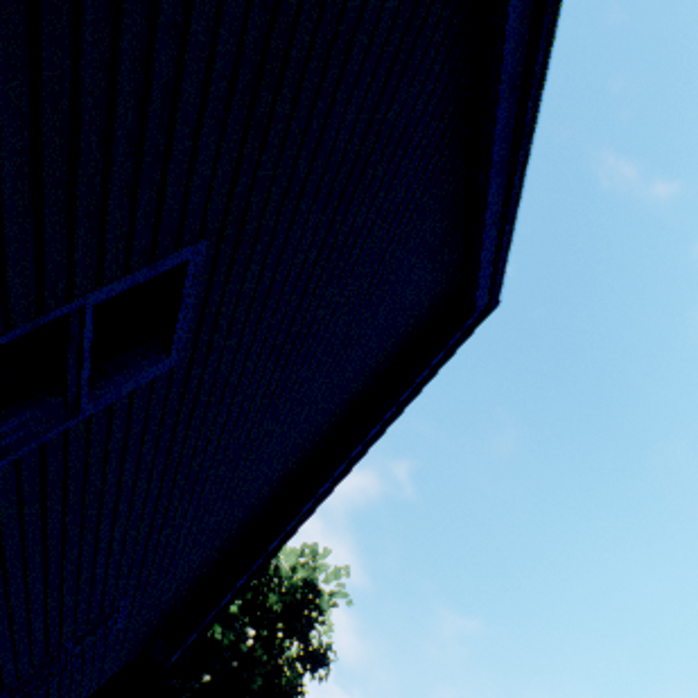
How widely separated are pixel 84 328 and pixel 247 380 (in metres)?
2.37

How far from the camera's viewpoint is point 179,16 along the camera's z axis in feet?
9.16

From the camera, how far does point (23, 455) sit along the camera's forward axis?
3.86m

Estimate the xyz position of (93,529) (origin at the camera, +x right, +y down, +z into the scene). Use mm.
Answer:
(-2025, 1436, 5382)

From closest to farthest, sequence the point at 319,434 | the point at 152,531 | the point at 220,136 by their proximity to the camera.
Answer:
the point at 220,136
the point at 152,531
the point at 319,434

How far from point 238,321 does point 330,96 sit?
5.28 feet

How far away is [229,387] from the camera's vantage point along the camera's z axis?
18.5 ft

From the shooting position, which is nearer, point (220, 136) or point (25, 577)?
point (220, 136)

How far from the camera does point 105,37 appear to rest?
2568mm

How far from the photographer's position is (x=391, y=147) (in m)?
5.05

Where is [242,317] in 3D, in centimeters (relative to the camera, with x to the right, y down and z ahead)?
(-75, -19, 496)

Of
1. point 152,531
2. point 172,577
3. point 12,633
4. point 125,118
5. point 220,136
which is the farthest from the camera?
point 172,577

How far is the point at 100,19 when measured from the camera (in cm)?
251

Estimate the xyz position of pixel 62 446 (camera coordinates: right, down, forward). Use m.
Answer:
(-1.73, 0.59, 4.14)

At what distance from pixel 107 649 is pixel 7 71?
305 inches

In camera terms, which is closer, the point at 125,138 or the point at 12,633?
the point at 125,138

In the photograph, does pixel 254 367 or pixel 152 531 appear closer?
pixel 254 367

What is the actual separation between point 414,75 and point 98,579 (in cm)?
487

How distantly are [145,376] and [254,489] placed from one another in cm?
434

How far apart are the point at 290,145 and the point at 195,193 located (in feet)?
2.22

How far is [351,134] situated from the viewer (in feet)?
14.7

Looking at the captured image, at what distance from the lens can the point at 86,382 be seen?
3.89 meters

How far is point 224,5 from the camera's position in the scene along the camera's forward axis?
2.95m
